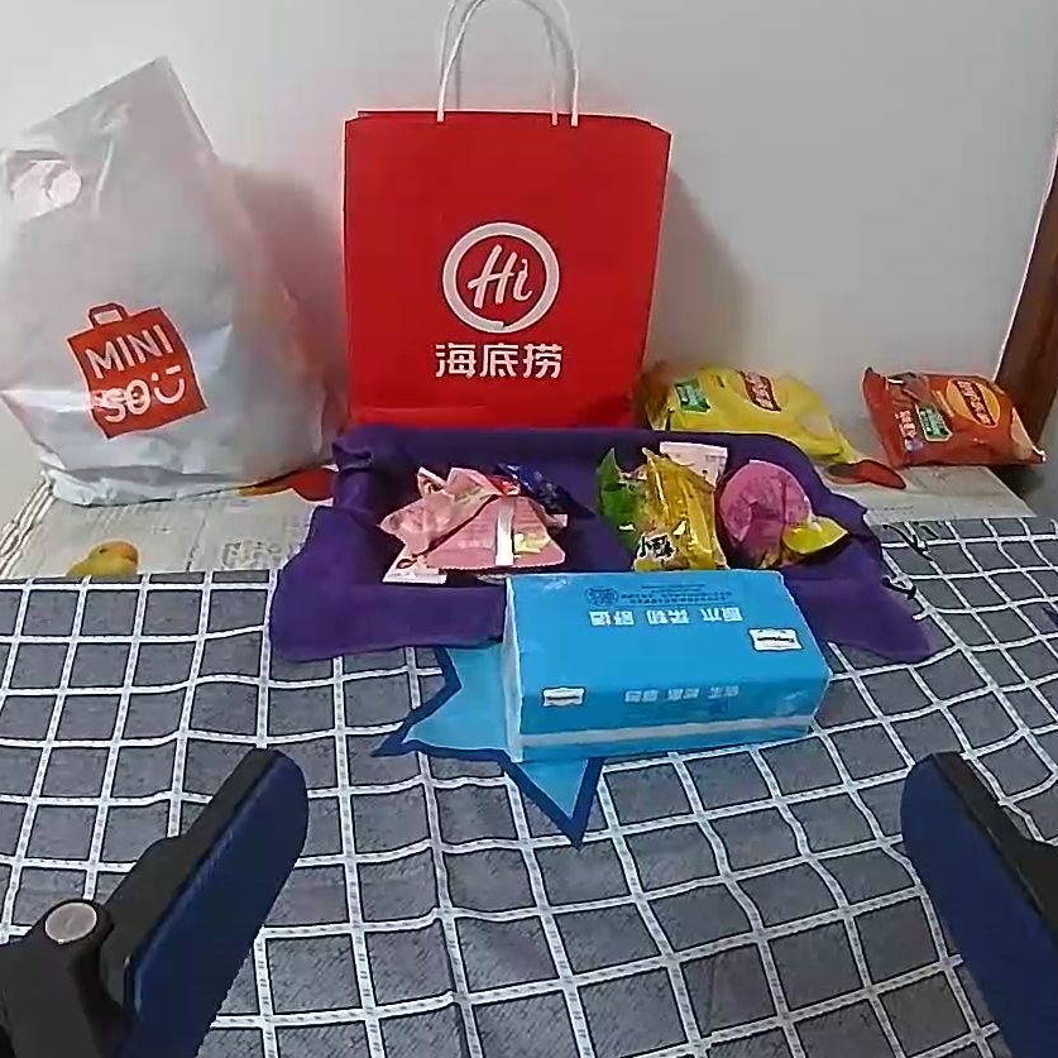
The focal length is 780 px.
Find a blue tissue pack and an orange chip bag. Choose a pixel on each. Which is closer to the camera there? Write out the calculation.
Blue tissue pack: pixel (607, 660), depth ≈ 36.4 cm
Orange chip bag: pixel (923, 415), depth ≈ 70.9 cm
Comparison: 36.4 < 70.9
Answer: blue tissue pack
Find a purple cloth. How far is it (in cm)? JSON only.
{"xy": [334, 603], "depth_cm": 41.1}
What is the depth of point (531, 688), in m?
0.35
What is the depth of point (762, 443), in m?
0.63
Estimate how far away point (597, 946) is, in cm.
29.0
